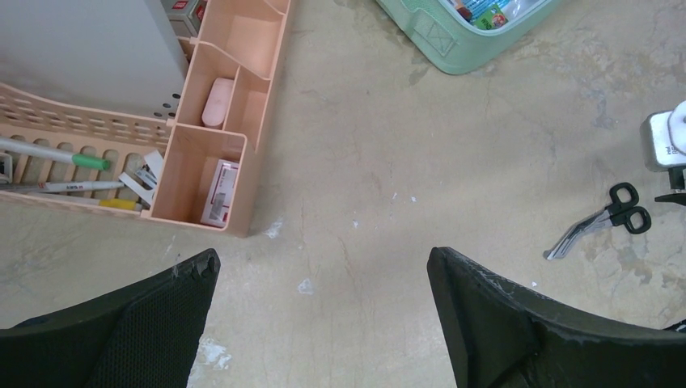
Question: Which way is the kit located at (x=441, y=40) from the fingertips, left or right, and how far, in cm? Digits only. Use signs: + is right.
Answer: +11.1

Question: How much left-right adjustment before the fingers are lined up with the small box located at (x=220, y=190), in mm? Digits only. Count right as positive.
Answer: -122

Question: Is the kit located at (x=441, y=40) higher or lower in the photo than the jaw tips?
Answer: higher

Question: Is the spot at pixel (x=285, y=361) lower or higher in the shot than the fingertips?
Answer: lower

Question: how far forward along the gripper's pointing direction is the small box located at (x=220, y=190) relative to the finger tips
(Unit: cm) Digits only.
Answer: 16.2

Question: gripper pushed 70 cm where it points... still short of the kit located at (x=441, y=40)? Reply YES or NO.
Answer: NO

